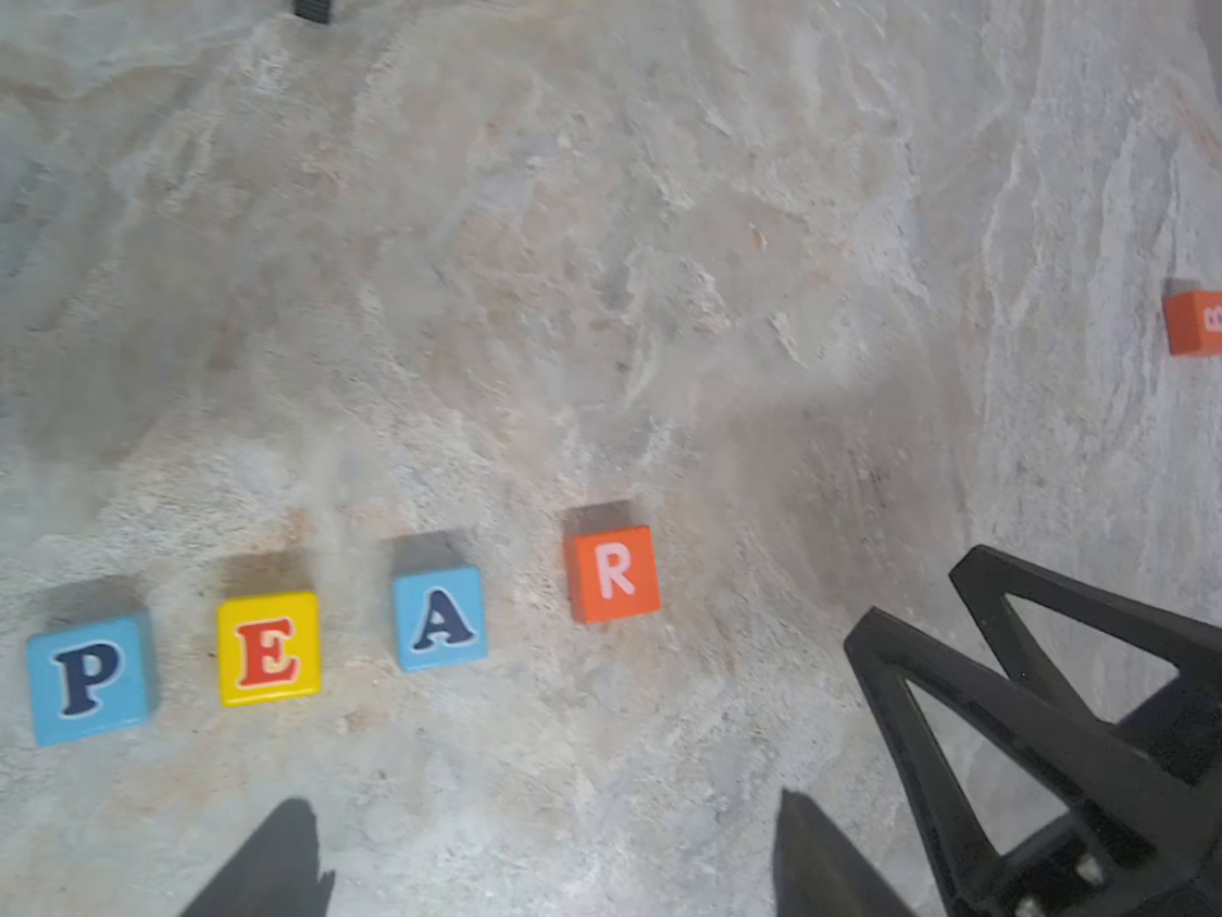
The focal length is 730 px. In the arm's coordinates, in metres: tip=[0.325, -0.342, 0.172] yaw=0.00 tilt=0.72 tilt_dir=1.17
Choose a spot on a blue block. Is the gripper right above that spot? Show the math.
Blue block: pixel (92, 664)
Spot straight below the gripper: (411, 657)
Gap right in the picture ≈ -0.087 m
Gap up in the picture ≈ 0.002 m
Picture right, in the arm's axes = (cos(yaw), sin(yaw)) = (cos(0.00), sin(0.00)) = (1.000, 0.000)
Picture up, in the arm's axes = (-sin(yaw), cos(yaw)) = (0.000, 1.000)
Move = gap right × picture right + gap up × picture up = -0.087 × (1.000, 0.000) + 0.002 × (0.000, 1.000) = (-0.087, 0.002) m
Target = tip + move = (0.325, -0.342) + (-0.087, 0.002) = (0.238, -0.340) m
Distance to move = √((-0.087)² + 0.002²) = 0.087 m
Lined up (within 0.02 m)? 0.087 ≥ 0.02, so no
